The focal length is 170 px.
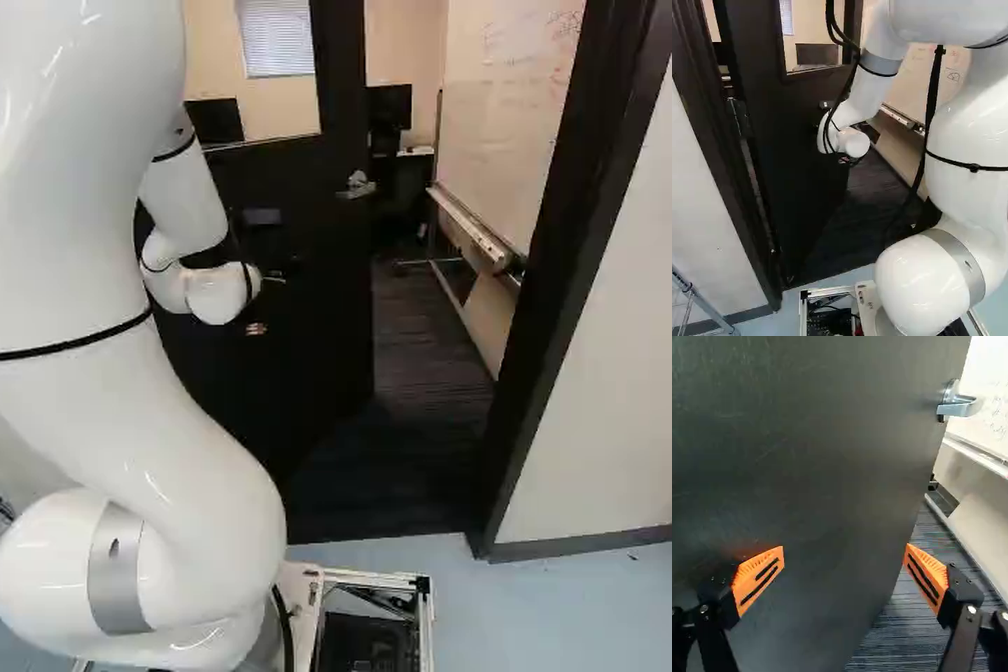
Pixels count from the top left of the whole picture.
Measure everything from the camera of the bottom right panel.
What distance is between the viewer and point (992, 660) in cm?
8.8

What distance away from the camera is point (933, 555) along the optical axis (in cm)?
124.9

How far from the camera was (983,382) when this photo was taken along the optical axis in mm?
992

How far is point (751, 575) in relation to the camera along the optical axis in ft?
0.430

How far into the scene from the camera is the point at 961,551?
1262mm

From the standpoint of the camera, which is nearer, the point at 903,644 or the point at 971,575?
the point at 903,644

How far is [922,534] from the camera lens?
143.5cm

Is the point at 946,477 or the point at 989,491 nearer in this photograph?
the point at 989,491

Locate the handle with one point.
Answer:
(960, 407)

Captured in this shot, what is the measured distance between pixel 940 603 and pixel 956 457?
198.0cm

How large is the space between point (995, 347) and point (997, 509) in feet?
2.986

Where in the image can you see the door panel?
(783, 462)

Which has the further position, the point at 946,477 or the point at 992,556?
the point at 946,477

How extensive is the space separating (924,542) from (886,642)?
81.8 centimetres

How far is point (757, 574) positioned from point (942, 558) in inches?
55.29

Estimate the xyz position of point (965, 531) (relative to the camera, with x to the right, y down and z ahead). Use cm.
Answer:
(96.4, 20.8, 127.5)

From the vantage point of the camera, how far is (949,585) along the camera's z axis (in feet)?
0.373

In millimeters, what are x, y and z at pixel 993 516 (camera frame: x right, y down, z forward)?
(985, 79, 1064)

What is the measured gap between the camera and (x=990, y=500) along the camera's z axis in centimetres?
109.2
